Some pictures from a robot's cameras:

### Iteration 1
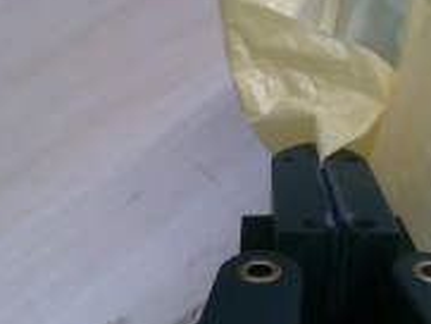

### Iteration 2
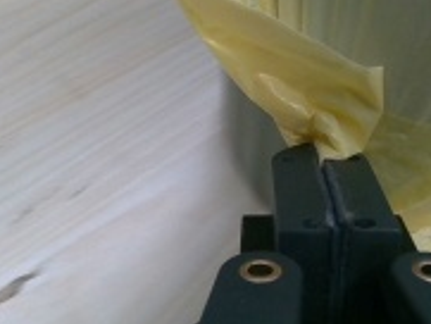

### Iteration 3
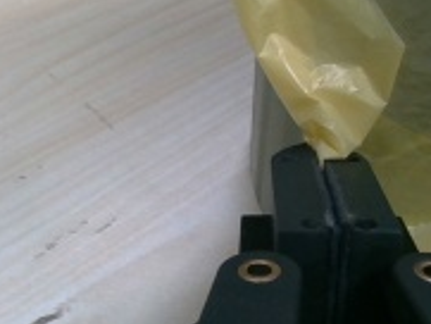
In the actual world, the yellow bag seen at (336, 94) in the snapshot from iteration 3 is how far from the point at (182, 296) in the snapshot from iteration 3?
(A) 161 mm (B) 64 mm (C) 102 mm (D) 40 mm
C
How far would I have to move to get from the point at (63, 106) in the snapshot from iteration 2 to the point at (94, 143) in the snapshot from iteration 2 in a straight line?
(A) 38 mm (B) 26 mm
B
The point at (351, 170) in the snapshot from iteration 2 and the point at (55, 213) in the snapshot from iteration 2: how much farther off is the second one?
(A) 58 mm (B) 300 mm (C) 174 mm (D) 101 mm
D
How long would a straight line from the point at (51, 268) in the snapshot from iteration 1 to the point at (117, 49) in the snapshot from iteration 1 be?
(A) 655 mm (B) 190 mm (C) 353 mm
B
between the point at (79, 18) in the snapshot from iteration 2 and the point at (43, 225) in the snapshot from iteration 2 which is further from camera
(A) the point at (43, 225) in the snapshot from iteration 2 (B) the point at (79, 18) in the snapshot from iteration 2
B
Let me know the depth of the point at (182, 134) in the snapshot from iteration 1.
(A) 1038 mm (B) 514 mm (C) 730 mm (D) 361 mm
D
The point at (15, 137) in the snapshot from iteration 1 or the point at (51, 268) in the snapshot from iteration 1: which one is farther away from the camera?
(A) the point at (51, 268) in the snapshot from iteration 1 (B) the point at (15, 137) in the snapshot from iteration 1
B
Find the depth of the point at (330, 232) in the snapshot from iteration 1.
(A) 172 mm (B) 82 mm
B
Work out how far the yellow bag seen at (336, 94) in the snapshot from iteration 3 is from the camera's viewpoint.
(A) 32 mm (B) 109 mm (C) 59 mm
B
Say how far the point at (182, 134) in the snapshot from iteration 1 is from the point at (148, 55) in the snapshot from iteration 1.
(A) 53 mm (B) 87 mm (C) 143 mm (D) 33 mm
B
